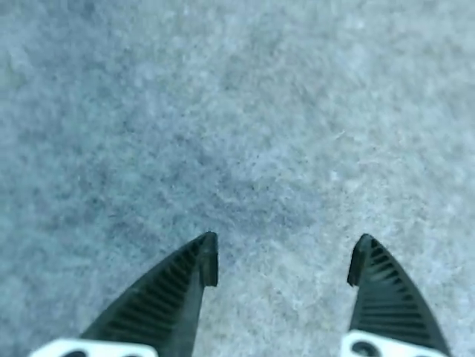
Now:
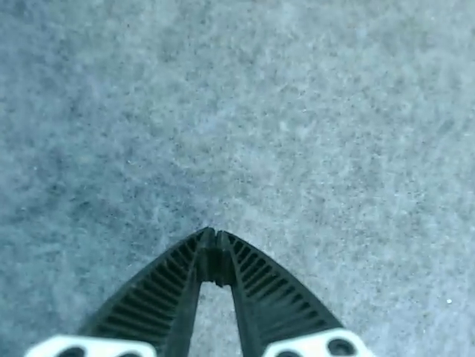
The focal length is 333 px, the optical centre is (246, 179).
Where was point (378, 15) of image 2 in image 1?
[448, 74]
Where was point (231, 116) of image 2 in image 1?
[282, 156]
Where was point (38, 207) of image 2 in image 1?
[75, 218]
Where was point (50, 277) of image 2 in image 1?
[76, 291]
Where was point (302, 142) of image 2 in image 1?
[349, 194]
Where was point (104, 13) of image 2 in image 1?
[173, 29]
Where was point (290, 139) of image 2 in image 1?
[337, 189]
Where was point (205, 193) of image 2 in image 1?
[244, 230]
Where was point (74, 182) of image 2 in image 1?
[115, 199]
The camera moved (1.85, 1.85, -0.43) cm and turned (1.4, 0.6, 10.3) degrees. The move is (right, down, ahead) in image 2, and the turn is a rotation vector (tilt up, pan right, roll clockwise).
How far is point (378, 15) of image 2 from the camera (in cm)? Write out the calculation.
In image 1: (448, 74)
Lens distortion: small
Corrected for the turn = (448, 74) rotated by (-1.4, -0.6, -10.3) degrees = (421, 50)
Disparity in x = 421 − 378 = 43 px
Pixels from centre = 421 − 246 = 175 px
Depth = (focal length × move right − pixels from centre × move ahead) / disparity = (333 × 1.85 − 175 × (-0.43)) / 43 = (616.05 − (-75.25)) / 43 = 691.3 / 43 = 16.1 cm
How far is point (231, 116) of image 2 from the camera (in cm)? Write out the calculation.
In image 1: (282, 156)
Lens distortion: small
Corrected for the turn = (282, 156) rotated by (-1.4, -0.6, -10.3) degrees = (274, 158)
Disparity in x = 274 − 231 = 43 px
Pixels from centre = 274 − 246 = 28 px
Depth = (focal length × move right − pixels from centre × move ahead) / disparity = (333 × 1.85 − 28 × (-0.43)) / 43 = (616.05 − (-12.04)) / 43 = 628.09 / 43 = 14.6 cm
